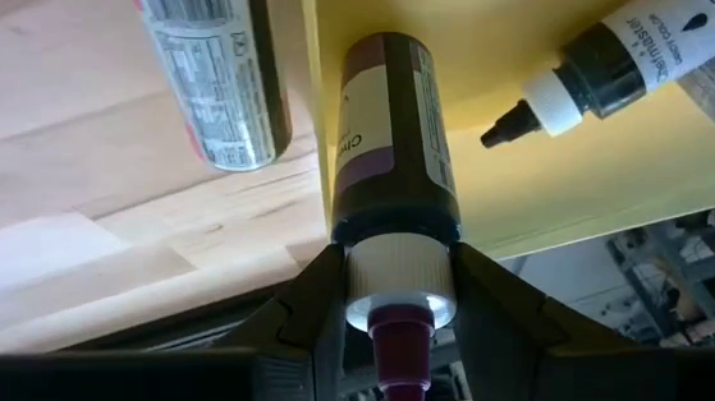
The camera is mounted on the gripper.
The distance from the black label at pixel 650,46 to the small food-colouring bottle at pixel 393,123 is 0.097 metres.
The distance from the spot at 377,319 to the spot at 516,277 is 0.030 metres.
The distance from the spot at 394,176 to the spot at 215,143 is 0.056 metres.
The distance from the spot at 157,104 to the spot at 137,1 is 0.062 metres.
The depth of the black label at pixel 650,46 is 0.137 metres.
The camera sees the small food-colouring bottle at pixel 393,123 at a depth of 0.116 metres.
